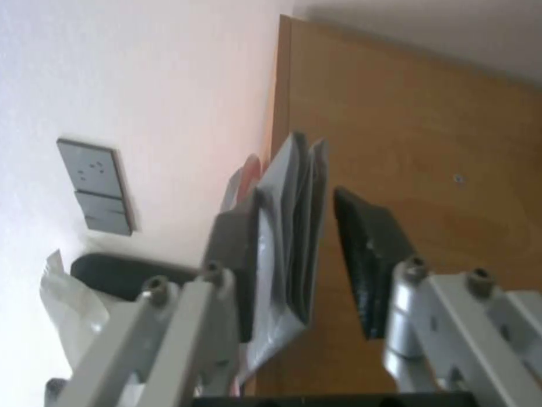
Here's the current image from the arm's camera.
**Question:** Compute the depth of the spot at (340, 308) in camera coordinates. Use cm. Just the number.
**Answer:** 16

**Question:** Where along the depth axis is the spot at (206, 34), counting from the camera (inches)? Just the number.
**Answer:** 14

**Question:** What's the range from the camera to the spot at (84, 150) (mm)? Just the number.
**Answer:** 466

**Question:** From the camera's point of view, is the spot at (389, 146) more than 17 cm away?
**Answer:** yes

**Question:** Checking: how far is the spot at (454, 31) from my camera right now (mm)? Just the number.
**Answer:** 334

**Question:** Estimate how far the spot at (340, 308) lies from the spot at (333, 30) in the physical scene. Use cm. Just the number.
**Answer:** 26

